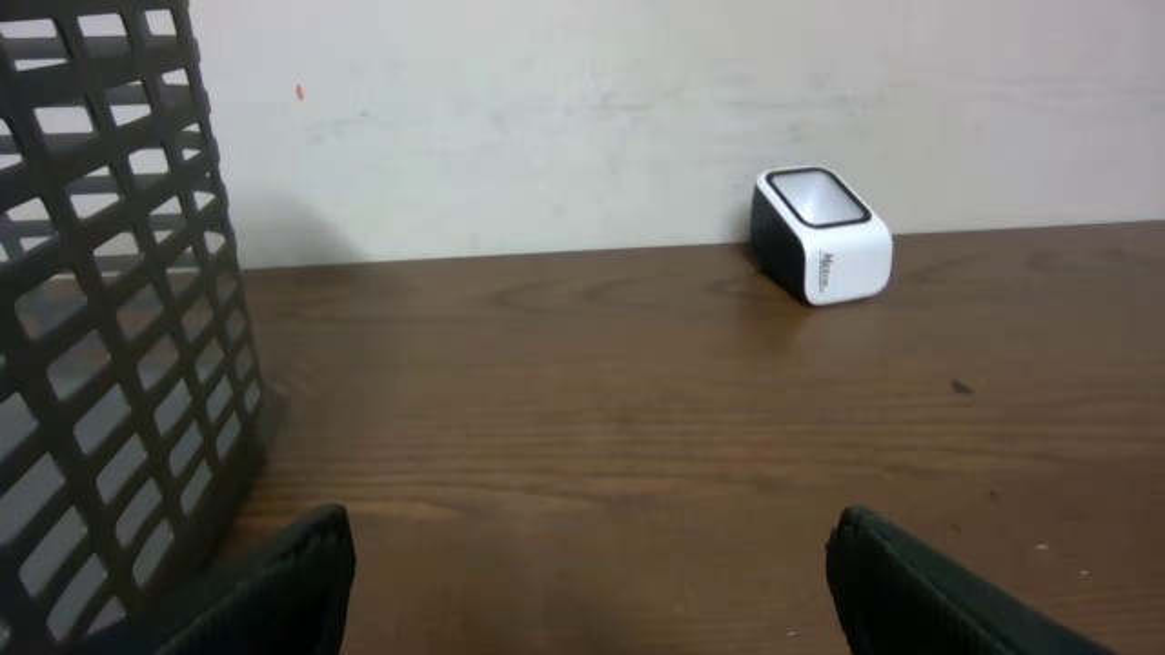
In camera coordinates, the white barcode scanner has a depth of 47.9 cm.
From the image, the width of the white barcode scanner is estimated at 12.4 cm.
